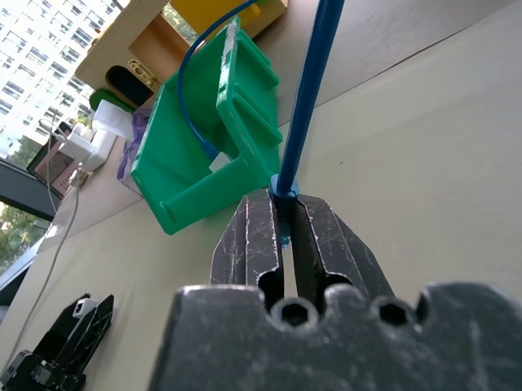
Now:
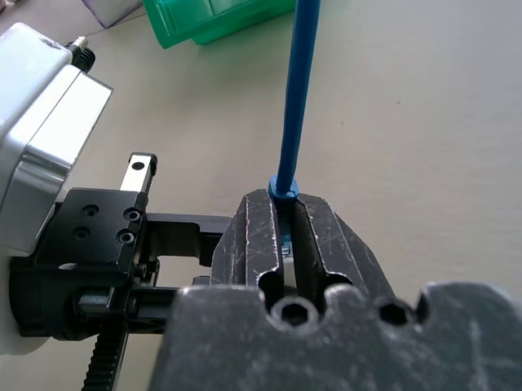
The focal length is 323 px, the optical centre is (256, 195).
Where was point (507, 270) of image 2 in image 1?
out of view
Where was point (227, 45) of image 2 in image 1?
[223, 224]
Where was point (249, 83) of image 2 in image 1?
hidden
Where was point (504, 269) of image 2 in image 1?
out of view
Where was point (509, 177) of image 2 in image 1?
out of view
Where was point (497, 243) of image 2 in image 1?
out of view
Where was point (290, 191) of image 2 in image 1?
on the gripper
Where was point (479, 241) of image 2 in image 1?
out of view
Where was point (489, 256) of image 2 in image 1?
out of view
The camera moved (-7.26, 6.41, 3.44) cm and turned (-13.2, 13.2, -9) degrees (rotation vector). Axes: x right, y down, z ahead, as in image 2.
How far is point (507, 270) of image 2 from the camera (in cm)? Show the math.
In image 1: out of view, so can't triangulate
Estimated depth ≈ 11.2 cm
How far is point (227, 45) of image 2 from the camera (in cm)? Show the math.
In image 1: (223, 224)
Lens distortion: small
Corrected for the turn = (223, 224) rotated by (13.2, -13.2, 9) degrees = (146, 137)
Shift in y = 137 - 45 = 92 px
Pixels from centre = 137 - 195 = -58 px
Depth = (focal length · move down - pixels from centre · move ahead) / shift = (323 · 6.41 - (-58) · 3.44) / 92 = (2070.43 - (-199.52)) / 92 = 2269.95 / 92 = 24.7 cm
